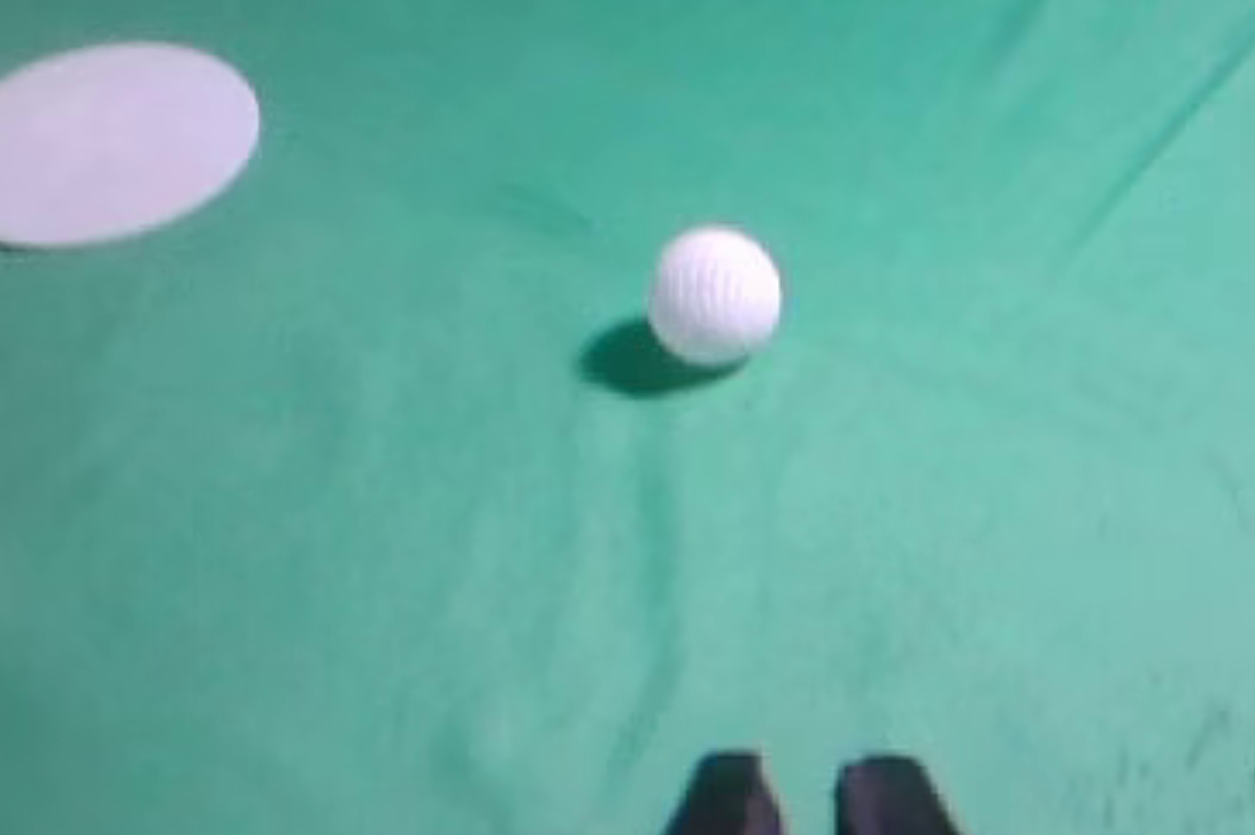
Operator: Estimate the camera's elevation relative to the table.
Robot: 32.2 centimeters
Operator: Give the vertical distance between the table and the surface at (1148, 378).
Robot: 0.0 centimeters
